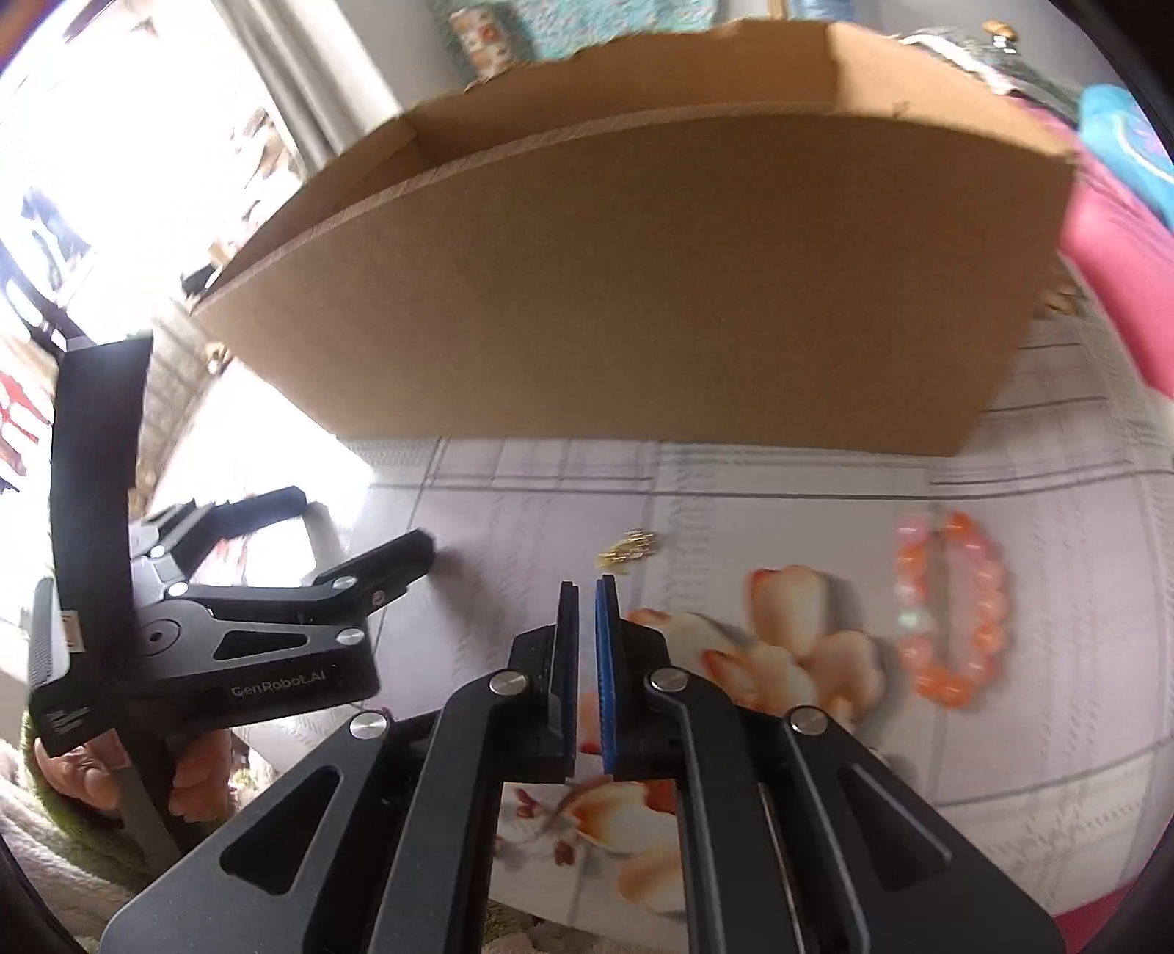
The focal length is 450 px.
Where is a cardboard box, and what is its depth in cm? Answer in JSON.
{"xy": [752, 230], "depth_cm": 7.2}
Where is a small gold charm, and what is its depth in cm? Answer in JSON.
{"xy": [637, 544], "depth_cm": 14.5}
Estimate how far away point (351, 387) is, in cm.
16.7
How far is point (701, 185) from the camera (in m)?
0.07
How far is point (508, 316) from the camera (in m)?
0.11
